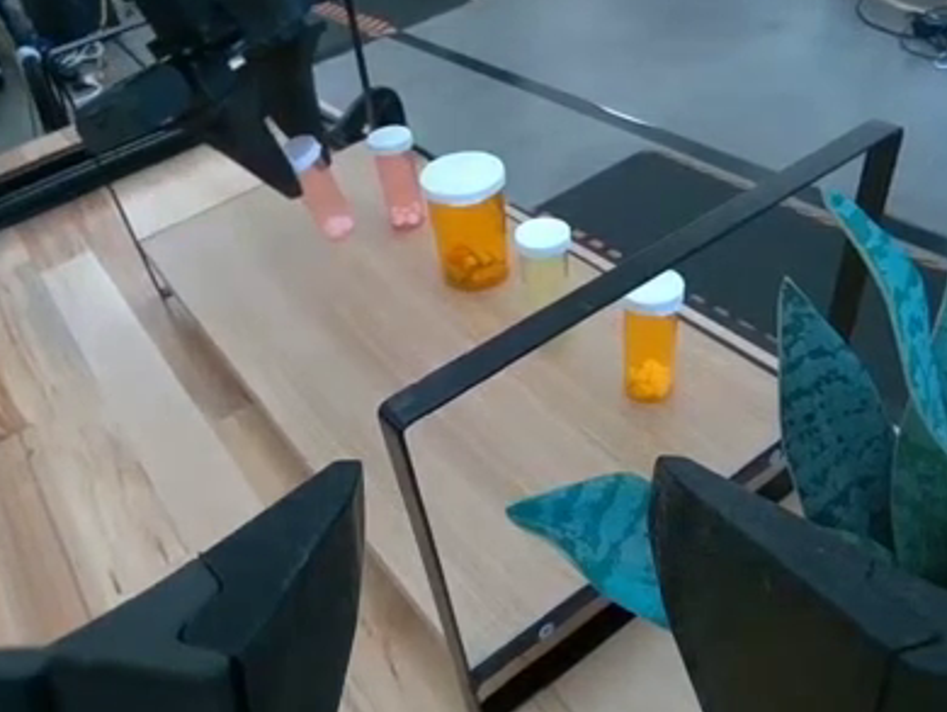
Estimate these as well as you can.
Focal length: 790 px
The large orange bottle lies roughly 318 mm from the fingertips.
